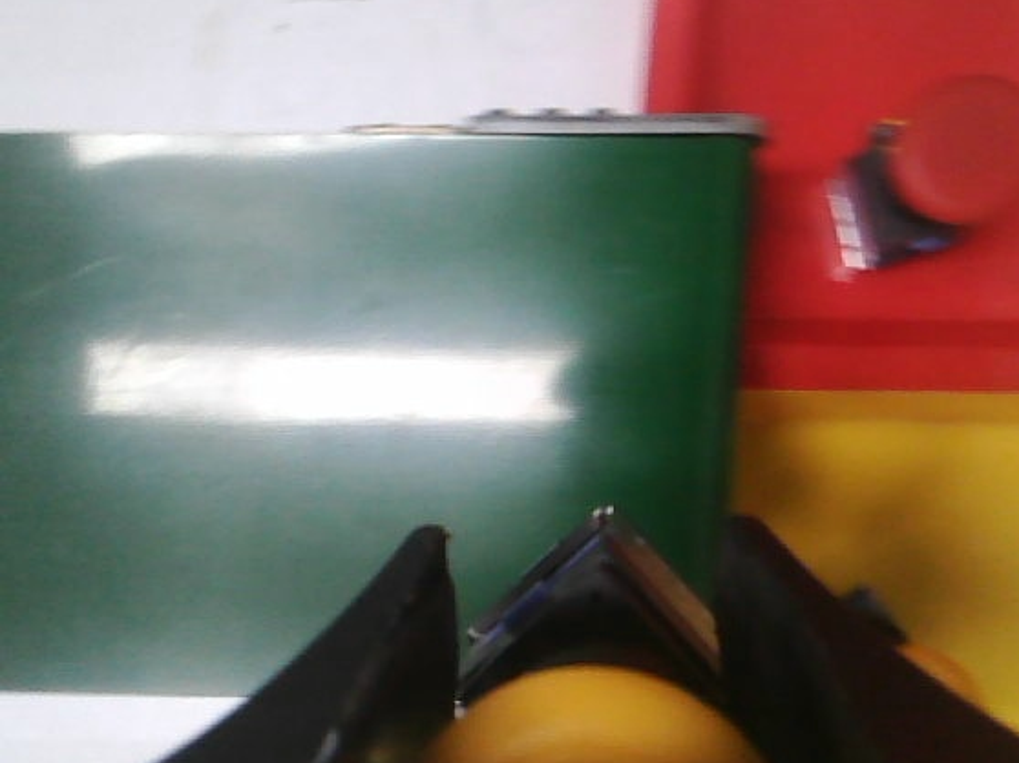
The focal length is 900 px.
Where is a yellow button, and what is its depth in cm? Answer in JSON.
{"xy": [592, 734], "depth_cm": 8.1}
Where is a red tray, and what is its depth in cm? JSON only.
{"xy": [822, 150], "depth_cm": 30.5}
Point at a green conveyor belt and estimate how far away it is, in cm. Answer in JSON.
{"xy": [366, 387], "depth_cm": 23.9}
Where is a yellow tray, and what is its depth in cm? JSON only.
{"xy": [950, 533], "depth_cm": 29.9}
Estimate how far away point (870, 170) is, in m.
0.262
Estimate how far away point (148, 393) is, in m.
0.241
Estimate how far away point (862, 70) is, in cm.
30.6
